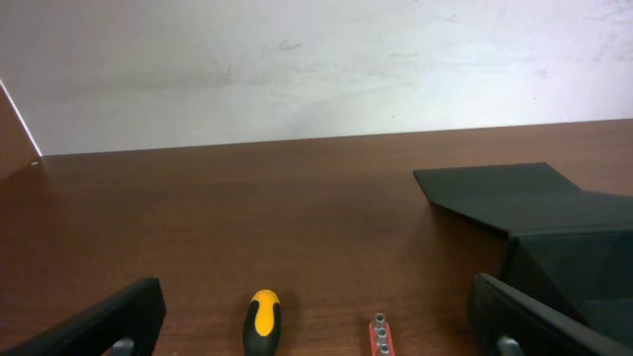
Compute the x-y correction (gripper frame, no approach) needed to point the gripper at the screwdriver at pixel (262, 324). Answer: 4.1cm to the left; 13.6cm down
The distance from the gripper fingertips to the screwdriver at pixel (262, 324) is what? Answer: 17.3cm
